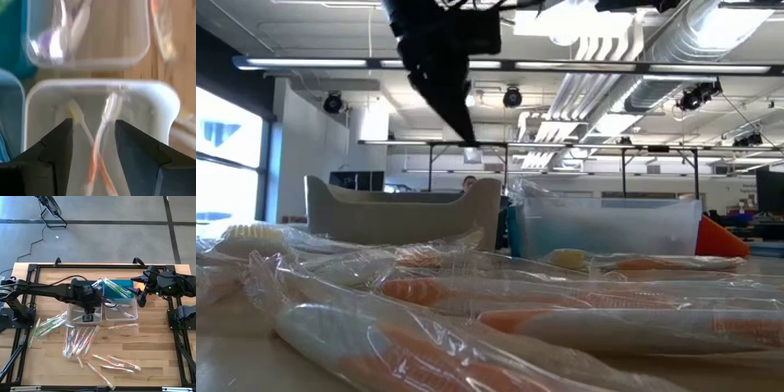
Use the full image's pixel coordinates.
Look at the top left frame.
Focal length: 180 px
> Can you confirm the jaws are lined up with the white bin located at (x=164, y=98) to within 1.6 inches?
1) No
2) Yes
1
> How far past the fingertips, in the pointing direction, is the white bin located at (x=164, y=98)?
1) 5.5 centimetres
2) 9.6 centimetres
1
